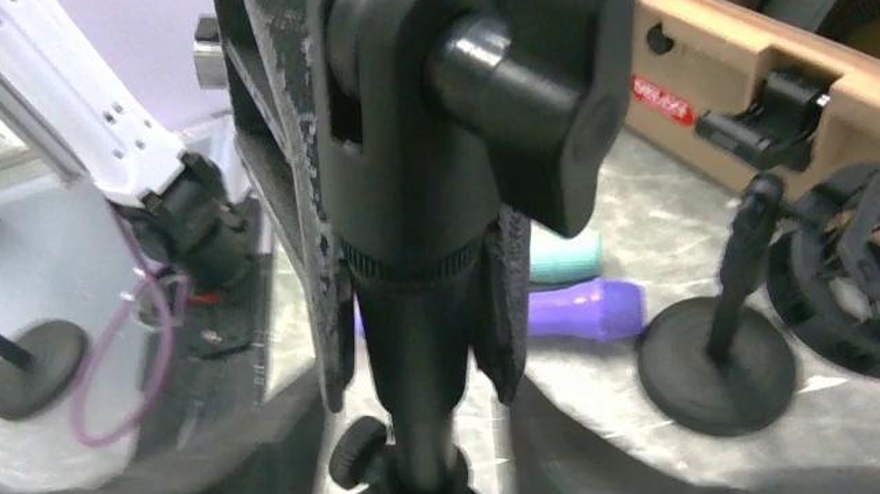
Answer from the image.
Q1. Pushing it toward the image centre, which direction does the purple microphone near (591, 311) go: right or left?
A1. left

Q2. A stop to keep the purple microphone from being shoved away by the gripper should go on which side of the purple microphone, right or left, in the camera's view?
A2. right

